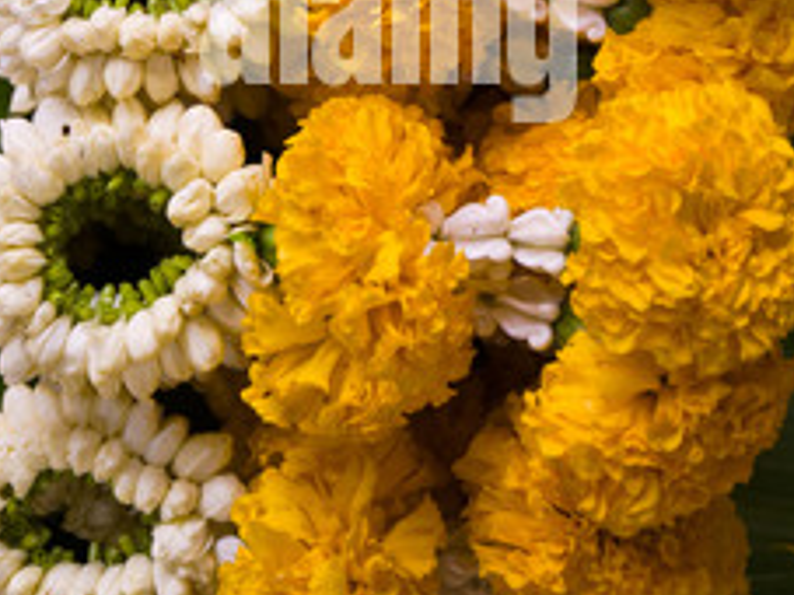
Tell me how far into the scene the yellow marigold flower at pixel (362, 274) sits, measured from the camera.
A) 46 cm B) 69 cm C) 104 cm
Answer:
A
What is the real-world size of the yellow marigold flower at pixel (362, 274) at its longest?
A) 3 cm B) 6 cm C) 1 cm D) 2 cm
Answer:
B
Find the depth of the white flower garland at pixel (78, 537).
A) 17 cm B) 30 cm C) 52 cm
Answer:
C
